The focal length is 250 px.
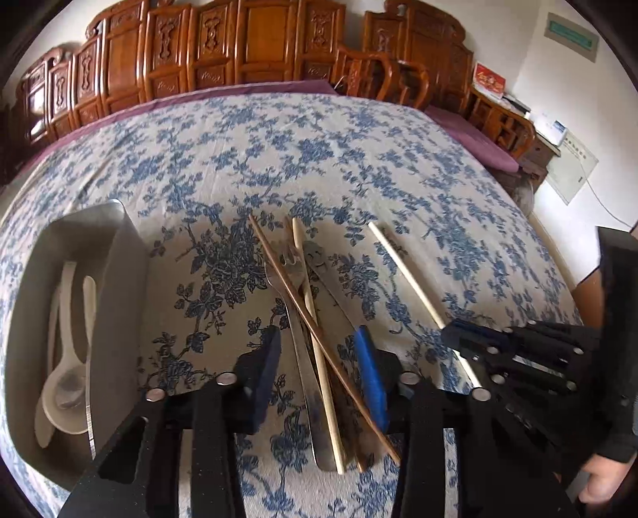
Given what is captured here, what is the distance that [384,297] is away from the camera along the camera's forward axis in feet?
0.609

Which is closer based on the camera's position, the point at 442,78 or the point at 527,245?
the point at 527,245

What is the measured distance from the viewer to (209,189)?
0.230 metres

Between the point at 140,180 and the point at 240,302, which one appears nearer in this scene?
the point at 240,302

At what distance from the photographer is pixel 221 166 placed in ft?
0.832

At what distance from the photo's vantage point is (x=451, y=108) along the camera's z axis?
1.040 metres

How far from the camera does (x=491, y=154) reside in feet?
2.324

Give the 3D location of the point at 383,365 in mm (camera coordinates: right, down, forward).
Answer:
(26, 37, 89)

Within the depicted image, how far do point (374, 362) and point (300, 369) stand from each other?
6.9 cm

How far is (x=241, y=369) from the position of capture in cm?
8.3

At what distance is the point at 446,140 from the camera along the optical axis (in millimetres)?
423

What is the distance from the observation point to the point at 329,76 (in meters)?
0.880

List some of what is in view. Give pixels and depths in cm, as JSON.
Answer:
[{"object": "brown chopstick", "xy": [323, 345], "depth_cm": 14.7}, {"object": "metal tray", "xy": [119, 303], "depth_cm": 11.8}, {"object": "metal fork", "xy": [297, 335], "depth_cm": 15.9}, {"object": "chair", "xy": [382, 75], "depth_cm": 51.4}]

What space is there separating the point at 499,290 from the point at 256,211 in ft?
0.855

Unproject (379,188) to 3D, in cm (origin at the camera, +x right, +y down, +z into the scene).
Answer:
(7.0, -9.6, 26.5)

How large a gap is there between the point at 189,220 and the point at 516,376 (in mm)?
279

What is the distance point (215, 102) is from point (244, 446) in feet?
1.826

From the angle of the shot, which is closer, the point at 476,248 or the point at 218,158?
the point at 476,248
